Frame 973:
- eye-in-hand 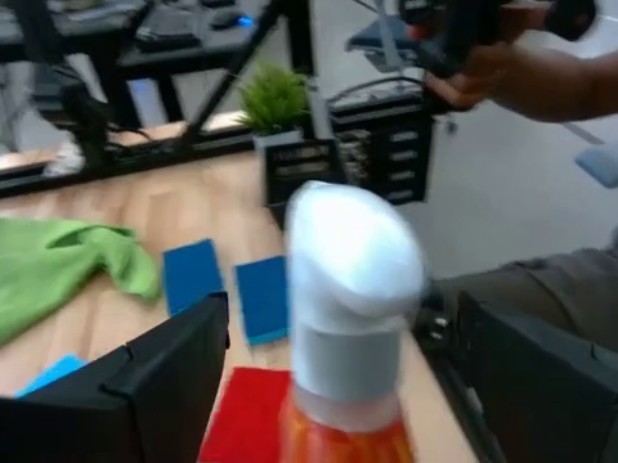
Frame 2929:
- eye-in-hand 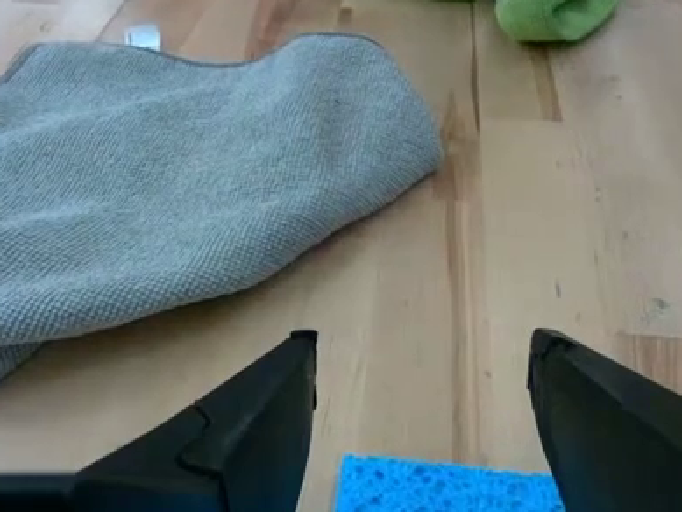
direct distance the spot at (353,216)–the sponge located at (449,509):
12.2 cm
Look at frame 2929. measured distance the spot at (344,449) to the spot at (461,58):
24.1 cm
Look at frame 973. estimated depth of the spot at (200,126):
68.0 cm
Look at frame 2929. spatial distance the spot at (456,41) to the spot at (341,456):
26.2 cm
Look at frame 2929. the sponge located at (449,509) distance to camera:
15.7 cm
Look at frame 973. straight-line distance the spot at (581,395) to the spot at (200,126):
68.3 cm
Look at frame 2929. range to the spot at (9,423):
19.2 cm
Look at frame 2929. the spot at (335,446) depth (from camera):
18.2 cm
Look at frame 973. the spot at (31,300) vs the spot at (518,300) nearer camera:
the spot at (31,300)
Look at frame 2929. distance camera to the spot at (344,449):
18.2 cm
